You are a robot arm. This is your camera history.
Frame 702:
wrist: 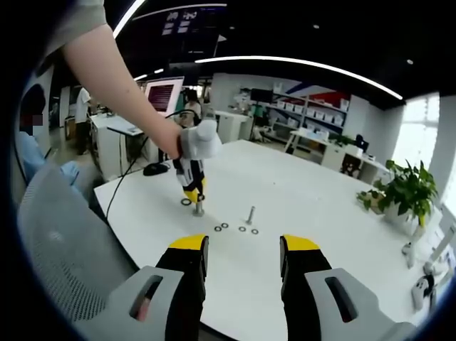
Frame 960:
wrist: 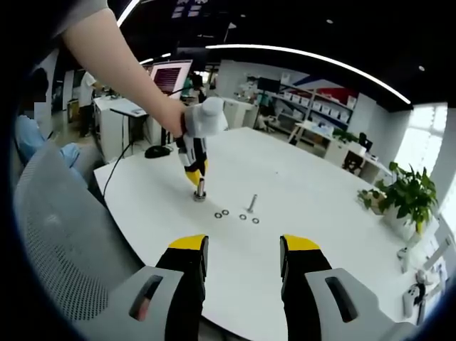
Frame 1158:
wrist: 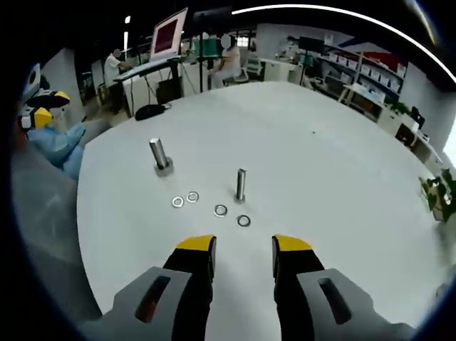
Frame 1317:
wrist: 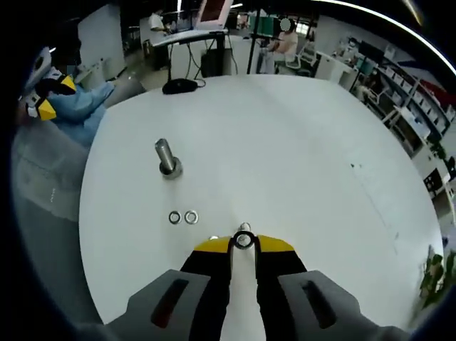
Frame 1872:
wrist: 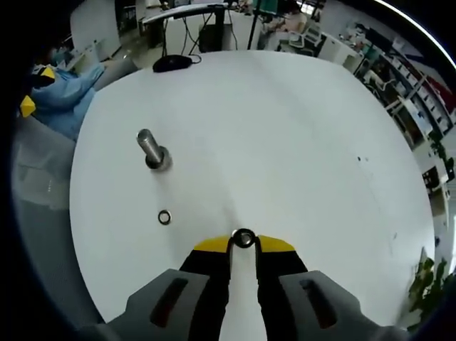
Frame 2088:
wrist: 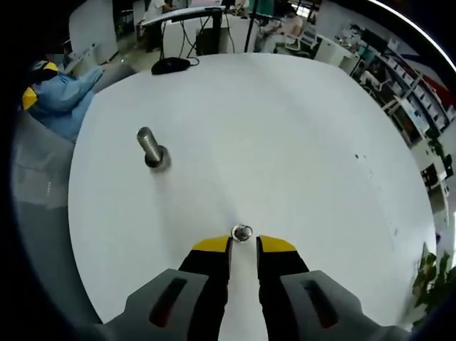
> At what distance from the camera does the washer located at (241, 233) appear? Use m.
0.165 m
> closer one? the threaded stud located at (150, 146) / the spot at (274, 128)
the threaded stud located at (150, 146)
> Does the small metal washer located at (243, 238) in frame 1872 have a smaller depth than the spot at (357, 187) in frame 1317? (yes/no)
yes
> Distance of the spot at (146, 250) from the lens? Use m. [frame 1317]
0.155 m
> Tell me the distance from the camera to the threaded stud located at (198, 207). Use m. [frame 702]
0.393 m
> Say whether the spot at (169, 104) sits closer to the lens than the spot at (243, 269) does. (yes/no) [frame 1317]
no
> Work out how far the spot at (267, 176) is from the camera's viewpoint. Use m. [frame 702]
0.721 m
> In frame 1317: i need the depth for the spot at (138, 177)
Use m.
0.217 m
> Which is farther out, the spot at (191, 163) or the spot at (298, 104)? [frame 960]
the spot at (298, 104)
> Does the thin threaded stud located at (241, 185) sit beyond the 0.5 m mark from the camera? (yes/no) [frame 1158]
no
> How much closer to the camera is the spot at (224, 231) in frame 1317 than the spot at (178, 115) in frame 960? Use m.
0.074 m
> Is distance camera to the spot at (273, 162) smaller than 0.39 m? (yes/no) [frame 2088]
yes
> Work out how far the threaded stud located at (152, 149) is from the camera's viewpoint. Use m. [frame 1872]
0.154 m
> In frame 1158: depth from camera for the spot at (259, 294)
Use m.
0.123 m
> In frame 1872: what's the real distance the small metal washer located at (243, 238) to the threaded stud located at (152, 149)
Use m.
0.138 m
